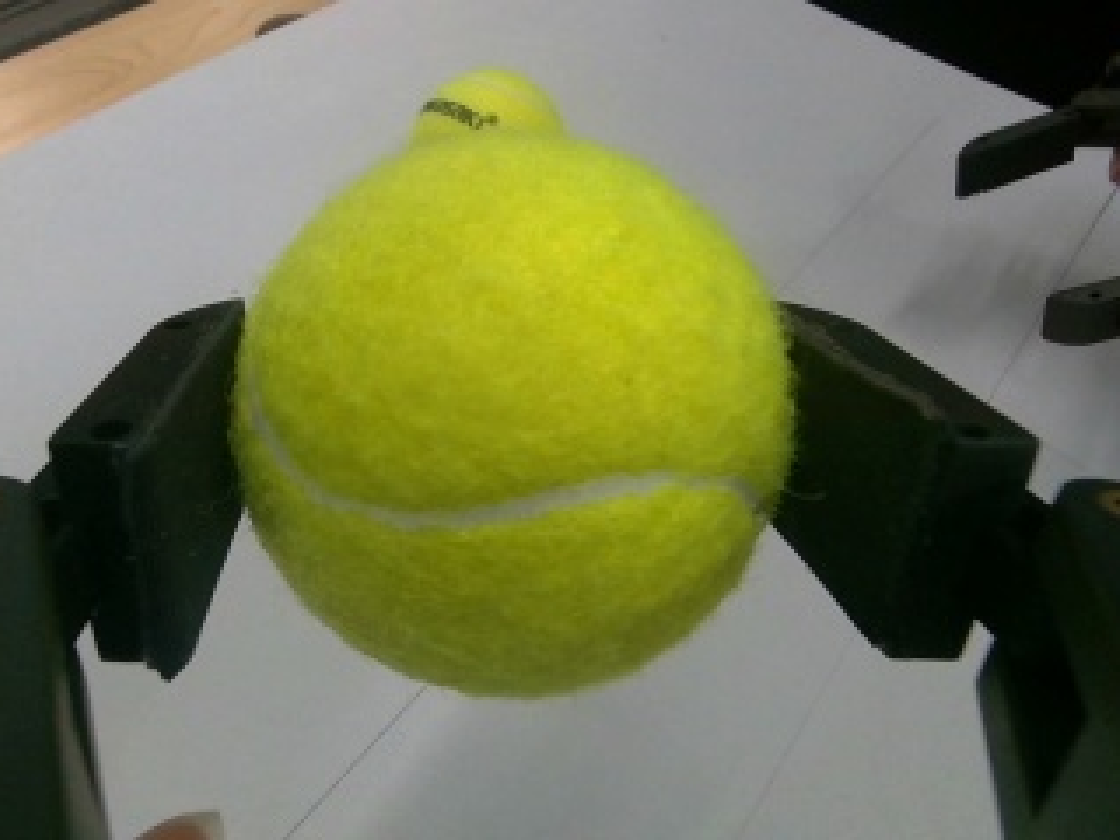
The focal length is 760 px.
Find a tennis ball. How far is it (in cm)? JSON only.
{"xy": [491, 96], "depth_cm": 29.1}
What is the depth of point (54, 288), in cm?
30.1
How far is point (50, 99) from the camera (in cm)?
40.2
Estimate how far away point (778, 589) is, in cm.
25.6
